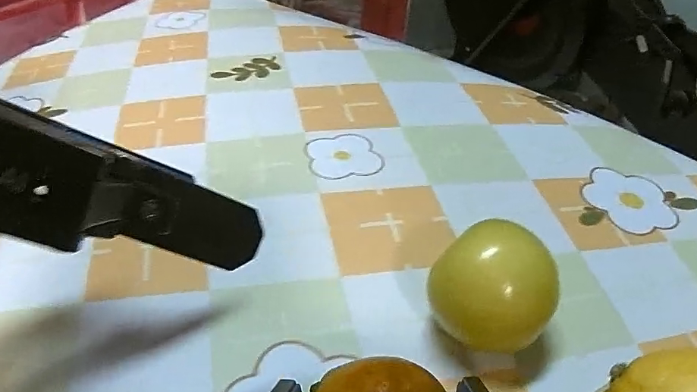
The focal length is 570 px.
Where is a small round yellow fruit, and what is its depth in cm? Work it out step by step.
Pixel: (495, 286)
Edges: (455, 339), (536, 237)
Apparent size = √((536 - 455)² + (339 - 237)²) = 130 px
Physical size ≈ 4.5 cm
Distance = focal length × physical size / apparent size = 570 × 4.5 / 130 = 19.7 cm
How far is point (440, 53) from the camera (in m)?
1.410
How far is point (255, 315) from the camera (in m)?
0.213
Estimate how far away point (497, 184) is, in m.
0.282
